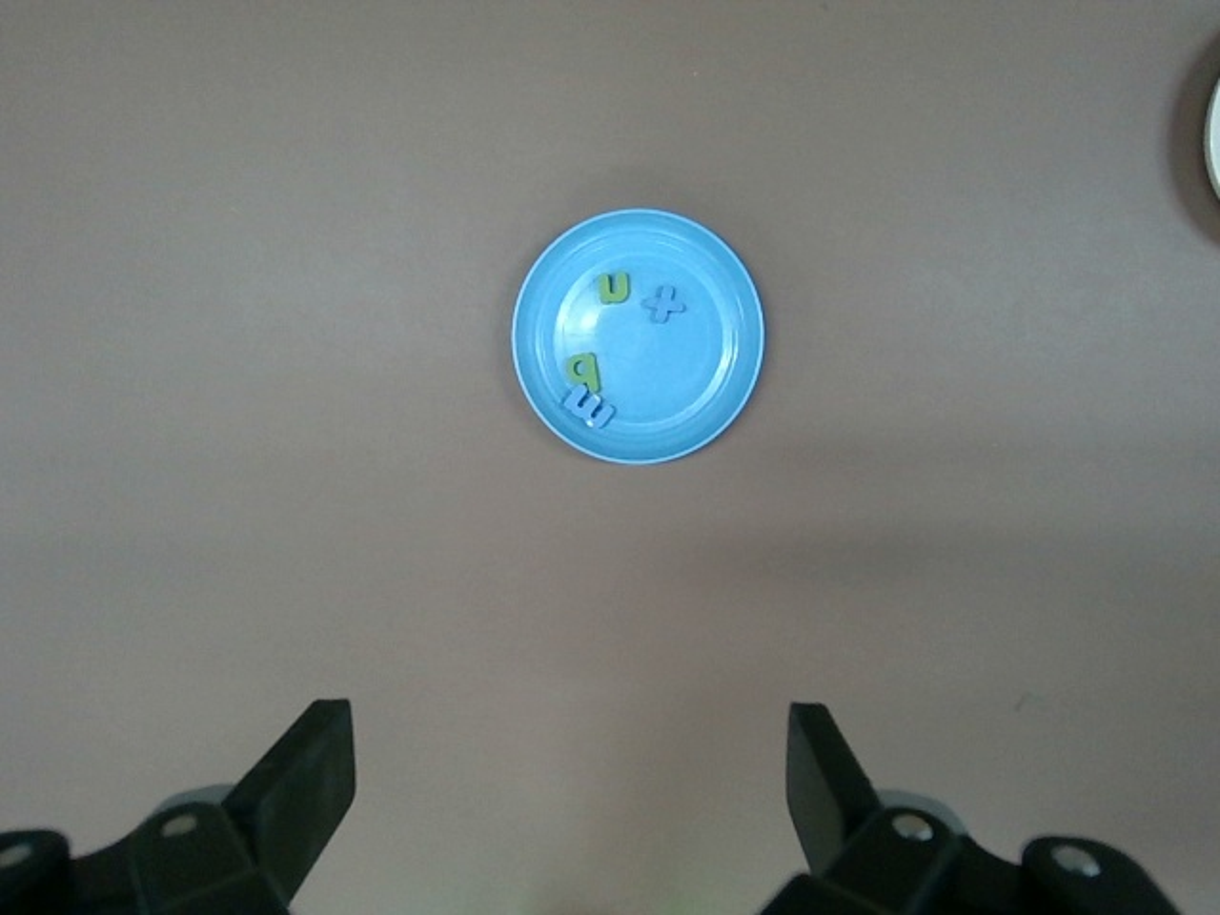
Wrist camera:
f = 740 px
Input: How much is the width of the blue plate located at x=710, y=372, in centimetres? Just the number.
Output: 20.1
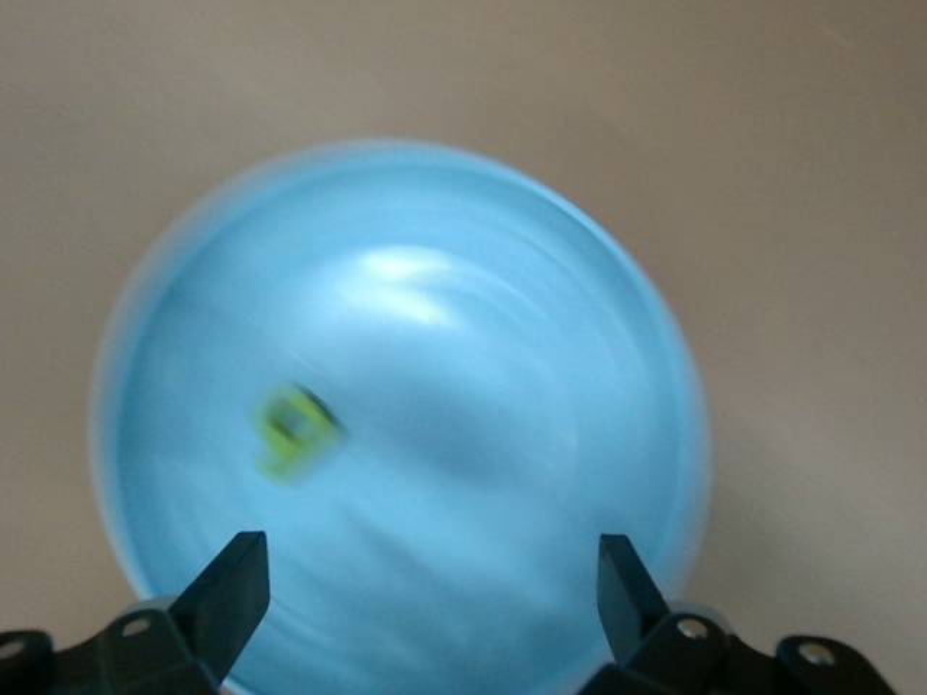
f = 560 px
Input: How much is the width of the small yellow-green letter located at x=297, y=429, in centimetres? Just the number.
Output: 2.6
